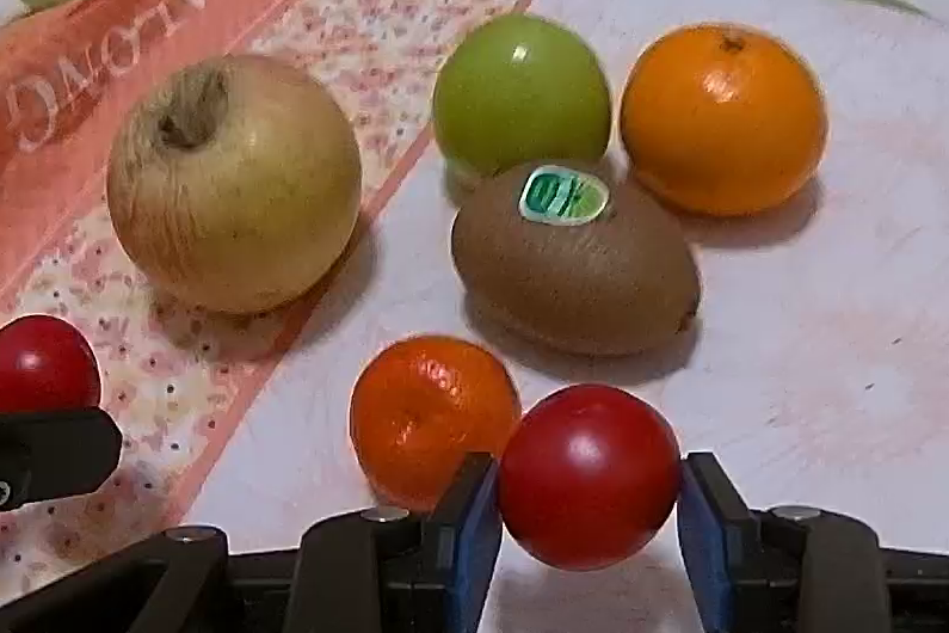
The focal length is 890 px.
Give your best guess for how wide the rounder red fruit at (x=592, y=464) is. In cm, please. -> 2.7 centimetres or so.
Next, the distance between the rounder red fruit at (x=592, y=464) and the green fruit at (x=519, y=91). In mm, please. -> ~139 millimetres
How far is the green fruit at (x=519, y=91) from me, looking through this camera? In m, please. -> Around 0.245 metres.
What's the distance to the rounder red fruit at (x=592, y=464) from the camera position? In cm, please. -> The camera is 13.1 centimetres from the rounder red fruit at (x=592, y=464).
